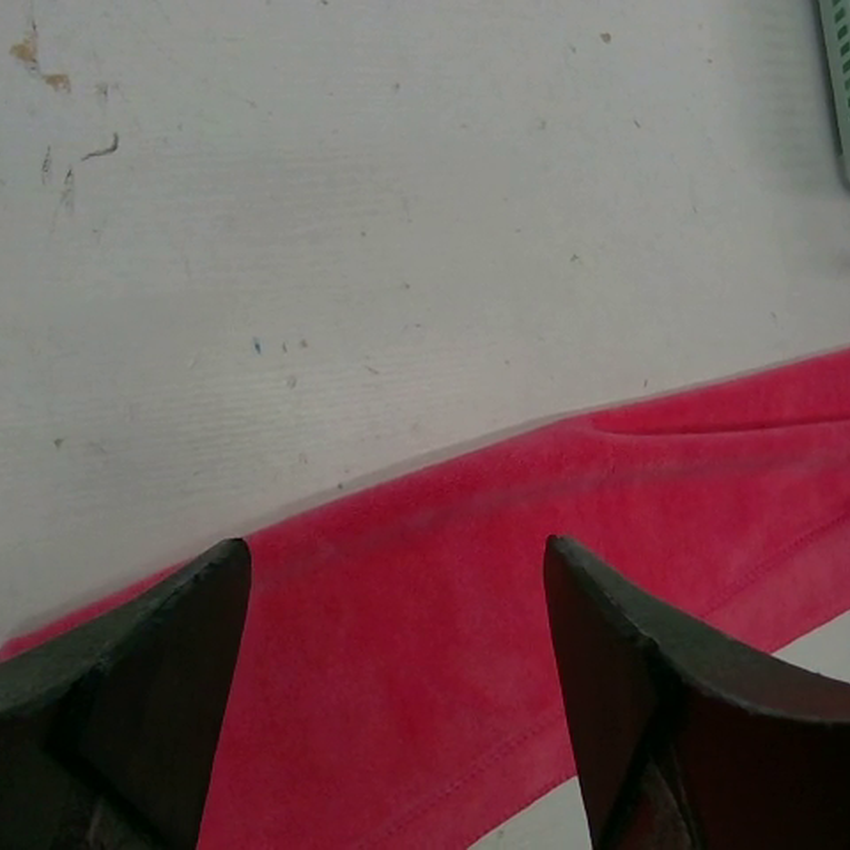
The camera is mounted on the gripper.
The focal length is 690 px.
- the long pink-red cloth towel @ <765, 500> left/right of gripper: right
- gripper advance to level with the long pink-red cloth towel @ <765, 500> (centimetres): 12.7
